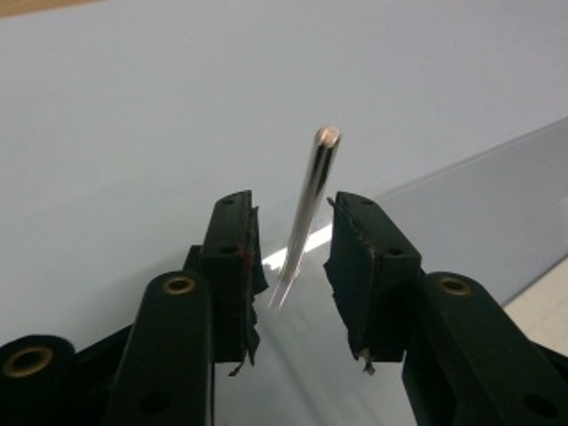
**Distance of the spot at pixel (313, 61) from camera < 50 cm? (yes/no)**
yes

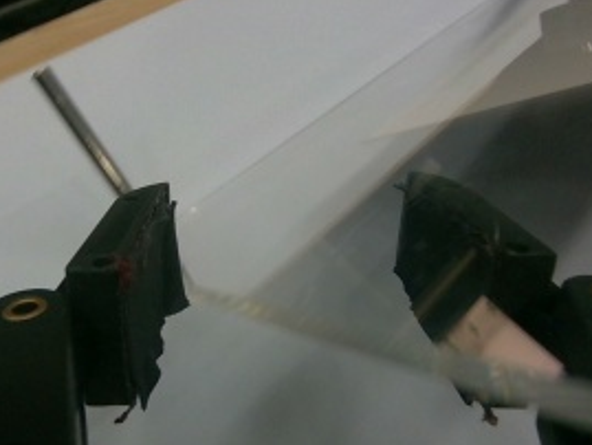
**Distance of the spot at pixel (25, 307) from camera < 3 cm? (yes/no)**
no

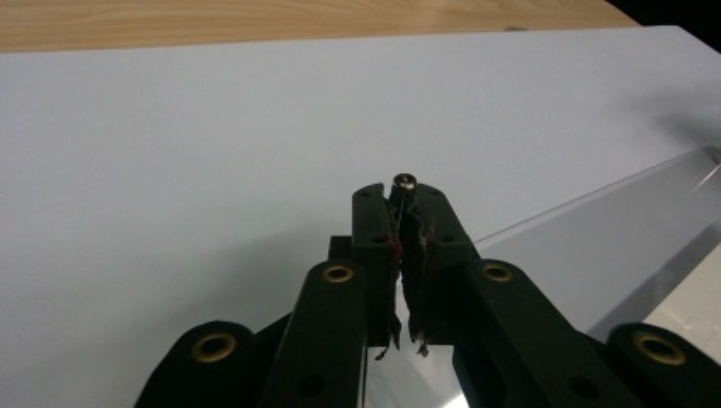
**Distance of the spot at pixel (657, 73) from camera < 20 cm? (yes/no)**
no

